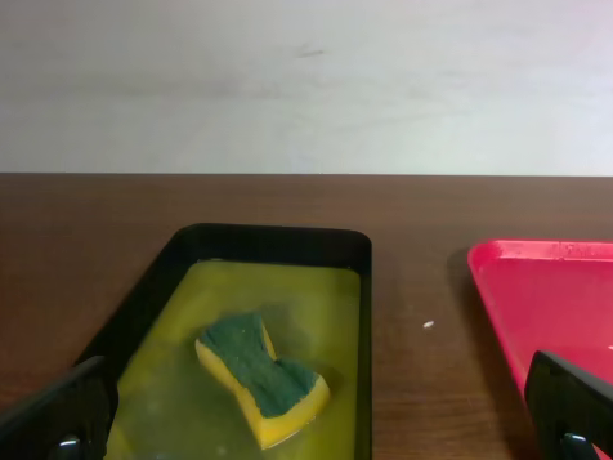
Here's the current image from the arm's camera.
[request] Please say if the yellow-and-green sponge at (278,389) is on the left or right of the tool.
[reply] The side of the gripper that the yellow-and-green sponge at (278,389) is on is the left.
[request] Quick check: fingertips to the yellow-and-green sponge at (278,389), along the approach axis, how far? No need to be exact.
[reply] Ignoring sideways offset, the yellow-and-green sponge at (278,389) is ahead of the fingertips along the approach axis by 12 centimetres.
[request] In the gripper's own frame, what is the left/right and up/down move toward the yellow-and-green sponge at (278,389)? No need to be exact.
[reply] The sideways and vertical offset from the gripper's axis to the yellow-and-green sponge at (278,389) is 3 centimetres to the left and 13 centimetres down.
